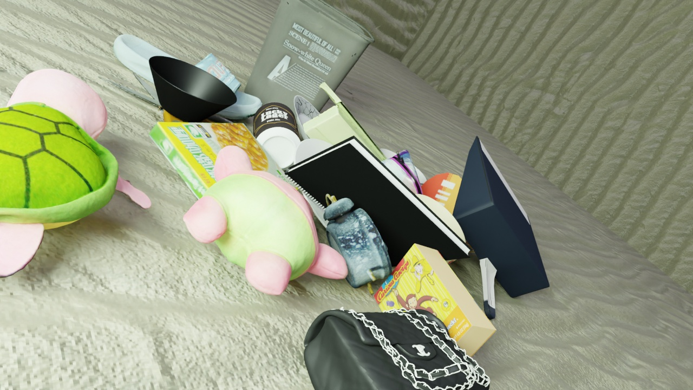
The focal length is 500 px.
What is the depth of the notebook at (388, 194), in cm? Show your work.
Edge pixels: (331, 146), (450, 259)
Real size ≈ 20.3 cm
Size in the image = √((450 - 331)² + (259 - 146)²) = 164 px
Depth = focal length · real size / size in the image = 500 · 20.3 / 164 = 61.9 cm
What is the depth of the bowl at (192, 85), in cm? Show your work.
Edge pixels: (149, 59), (235, 102)
Real size ≈ 13.3 cm
Size in the image = √((235 - 149)² + (102 - 59)²) = 96 px
Depth = focal length · real size / size in the image = 500 · 13.3 / 96 = 69.3 cm
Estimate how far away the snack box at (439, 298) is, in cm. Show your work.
Edge pixels: (394, 267), (486, 341)
Real size ≈ 13.4 cm
Size in the image = √((486 - 394)² + (341 - 267)²) = 118 px
Depth = focal length · real size / size in the image = 500 · 13.4 / 118 = 56.8 cm
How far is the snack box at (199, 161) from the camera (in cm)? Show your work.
Edge pixels: (150, 131), (286, 178)
Real size ≈ 18.5 cm
Size in the image = √((286 - 150)² + (178 - 131)²) = 144 px
Depth = focal length · real size / size in the image = 500 · 18.5 / 144 = 64.2 cm
